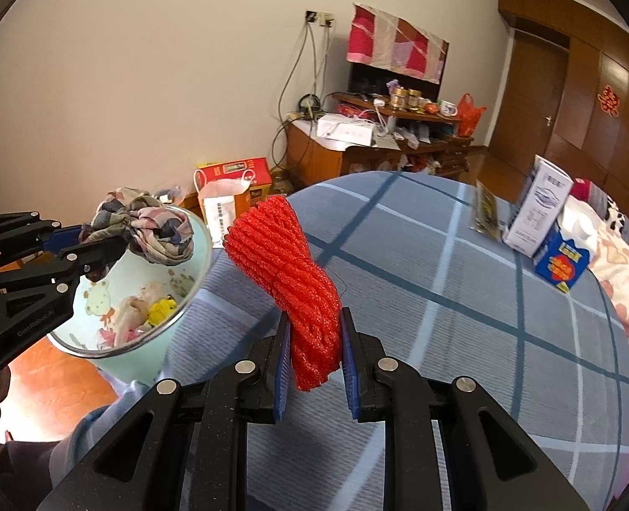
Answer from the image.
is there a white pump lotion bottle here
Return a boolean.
false
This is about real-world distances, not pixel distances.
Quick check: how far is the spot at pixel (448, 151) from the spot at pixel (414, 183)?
Roughly 164.0 cm in a straight line.
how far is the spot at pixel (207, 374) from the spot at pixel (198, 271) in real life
Roughly 23.4 cm.
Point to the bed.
(462, 312)
